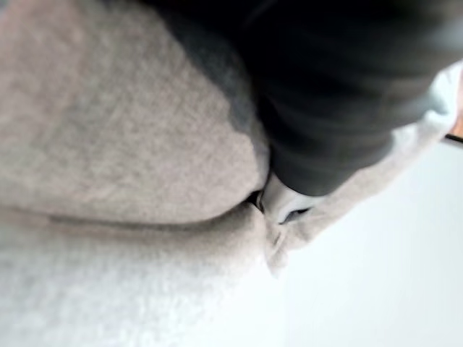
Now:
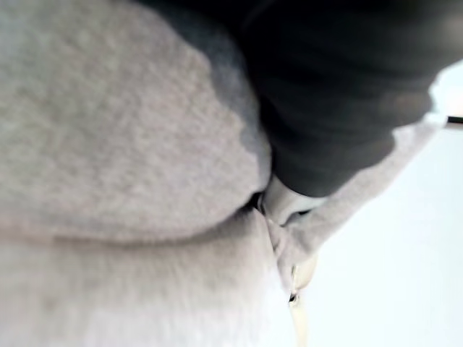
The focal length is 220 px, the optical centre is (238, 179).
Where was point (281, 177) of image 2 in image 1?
on the gripper
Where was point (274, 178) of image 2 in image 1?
on the gripper
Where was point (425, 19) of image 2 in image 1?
on the gripper
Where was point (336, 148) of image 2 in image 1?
on the gripper
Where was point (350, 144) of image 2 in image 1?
on the gripper
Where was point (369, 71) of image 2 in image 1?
on the gripper
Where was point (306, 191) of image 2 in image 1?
on the gripper
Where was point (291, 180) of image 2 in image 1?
on the gripper
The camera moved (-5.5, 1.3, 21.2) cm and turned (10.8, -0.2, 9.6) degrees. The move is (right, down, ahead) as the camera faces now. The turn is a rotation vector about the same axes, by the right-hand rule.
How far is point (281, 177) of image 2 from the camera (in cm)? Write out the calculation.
In image 1: it moves with the camera, so can't triangulate
Depth by eye ≈ 7.6 cm
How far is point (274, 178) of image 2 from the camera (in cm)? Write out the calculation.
In image 1: it moves with the camera, so can't triangulate
Depth by eye ≈ 7.9 cm
